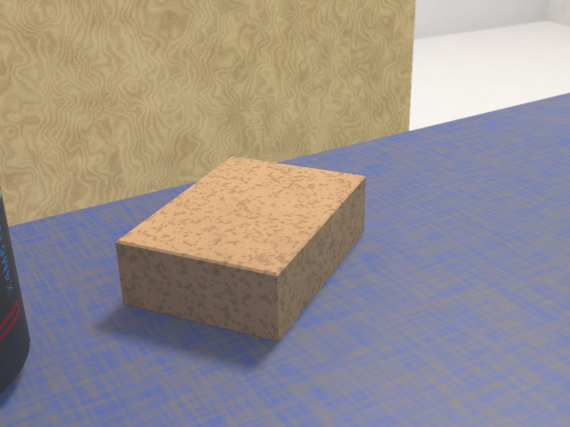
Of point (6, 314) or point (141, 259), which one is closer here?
point (6, 314)

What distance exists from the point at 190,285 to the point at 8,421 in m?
0.08

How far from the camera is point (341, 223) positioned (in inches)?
12.69

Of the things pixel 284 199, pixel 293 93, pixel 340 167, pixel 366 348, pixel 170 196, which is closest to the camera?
pixel 366 348

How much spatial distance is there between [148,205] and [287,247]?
0.414ft

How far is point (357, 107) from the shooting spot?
77.3 cm

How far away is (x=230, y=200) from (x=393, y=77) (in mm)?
498

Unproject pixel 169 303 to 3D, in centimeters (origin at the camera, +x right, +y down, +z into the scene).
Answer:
(-4.3, 3.4, 29.3)

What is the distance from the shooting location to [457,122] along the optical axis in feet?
1.61

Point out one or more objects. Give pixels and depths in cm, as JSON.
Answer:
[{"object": "box", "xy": [243, 245], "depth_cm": 28.5}]

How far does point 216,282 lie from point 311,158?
0.573ft

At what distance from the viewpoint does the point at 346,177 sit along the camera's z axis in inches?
13.43

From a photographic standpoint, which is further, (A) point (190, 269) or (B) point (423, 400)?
(A) point (190, 269)

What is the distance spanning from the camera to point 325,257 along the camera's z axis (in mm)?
310

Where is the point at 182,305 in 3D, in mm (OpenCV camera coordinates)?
(-38, 34, 290)

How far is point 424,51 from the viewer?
10.622 feet

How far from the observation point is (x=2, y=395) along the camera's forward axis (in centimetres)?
25.5

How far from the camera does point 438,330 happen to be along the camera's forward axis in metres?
0.28
